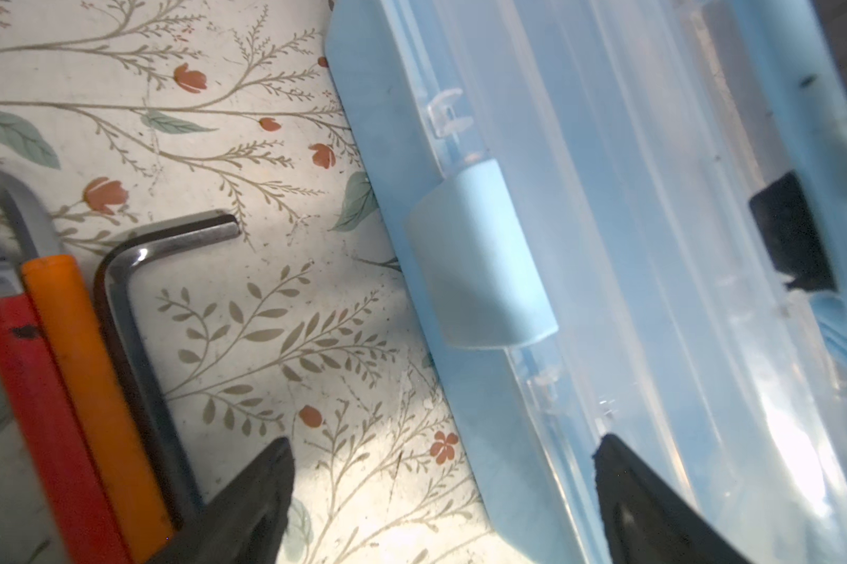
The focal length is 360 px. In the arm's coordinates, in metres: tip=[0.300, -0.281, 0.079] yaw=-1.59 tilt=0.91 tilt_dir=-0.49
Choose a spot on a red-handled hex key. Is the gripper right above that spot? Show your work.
Red-handled hex key: at (65, 499)
Where the gripper would land: (362, 430)
Error right in the picture ≈ -0.086 m
Error up in the picture ≈ -0.010 m
Picture right, in the arm's axes = (cos(yaw), sin(yaw)) = (cos(-1.59), sin(-1.59)) = (-0.019, -1.000)
Picture up, in the arm's axes = (-sin(yaw), cos(yaw)) = (1.000, -0.019)
Move = error right × picture right + error up × picture up = -0.086 × (-0.019, -1.000) + (-0.010) × (1.000, -0.019) = (-0.008, 0.086) m
New position = tip + move = (0.300, -0.281) + (-0.008, 0.086) = (0.292, -0.195) m
Distance to move = √((-0.008)² + 0.086²) = 0.086 m
Lined up (within 0.02 m)? 0.086 ≥ 0.02, so no
